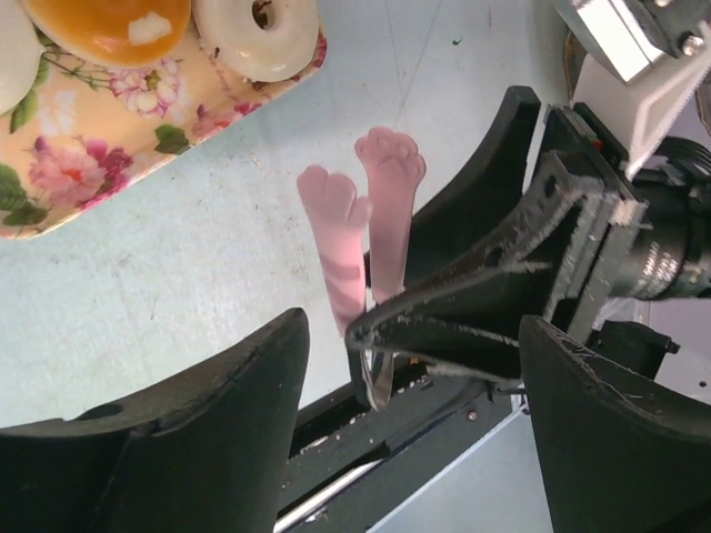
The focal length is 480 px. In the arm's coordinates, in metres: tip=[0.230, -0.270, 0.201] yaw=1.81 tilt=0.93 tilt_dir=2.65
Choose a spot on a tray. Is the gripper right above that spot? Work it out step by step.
Tray: pixel (104, 122)
Where the gripper would land: (198, 239)
Offset right in the image: about -0.041 m
Offset up in the image: about 0.067 m
Image right, in the arm's axes = (cos(yaw), sin(yaw)) = (cos(1.81), sin(1.81)) = (-0.237, 0.972)
Image up, in the arm's axes = (-sin(yaw), cos(yaw)) = (-0.972, -0.237)
Move = offset right * image right + offset up * image up = -0.041 * (-0.237, 0.972) + 0.067 * (-0.972, -0.237) = (-0.055, -0.056) m
New position = tip + move = (0.230, -0.270) + (-0.055, -0.056) = (0.175, -0.326) m
Length of the move = sqrt((-0.055)^2 + (-0.056)^2) = 0.078 m
Lined up (within 0.02 m)? 0.078 >= 0.02, so no
